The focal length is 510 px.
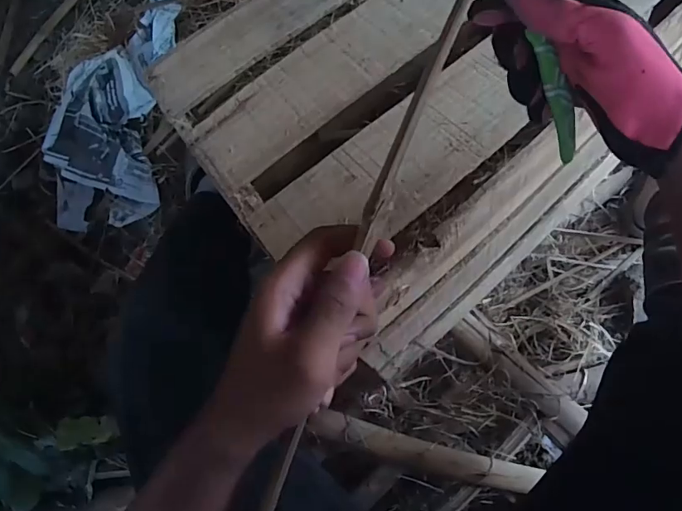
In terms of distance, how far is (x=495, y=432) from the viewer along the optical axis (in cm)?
70.1

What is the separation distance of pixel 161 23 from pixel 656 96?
95.7 centimetres

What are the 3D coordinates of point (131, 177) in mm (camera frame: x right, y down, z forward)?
(-380, -126, 857)

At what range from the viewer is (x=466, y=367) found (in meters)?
0.674

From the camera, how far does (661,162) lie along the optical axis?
0.265 meters

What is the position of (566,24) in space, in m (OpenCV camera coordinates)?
(0.125, -0.126, 0.240)

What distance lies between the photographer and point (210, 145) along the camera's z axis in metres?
0.448

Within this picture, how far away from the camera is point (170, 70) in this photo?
0.505 metres

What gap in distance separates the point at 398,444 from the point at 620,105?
1.736 ft

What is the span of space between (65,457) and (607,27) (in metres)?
0.874

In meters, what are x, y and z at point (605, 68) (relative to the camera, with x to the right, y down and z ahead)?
(0.146, -0.100, 0.240)

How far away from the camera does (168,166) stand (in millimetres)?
905

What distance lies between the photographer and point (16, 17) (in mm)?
1069

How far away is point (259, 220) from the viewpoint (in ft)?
1.334

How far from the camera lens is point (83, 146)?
0.834 meters

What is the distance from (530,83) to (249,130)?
0.253 metres
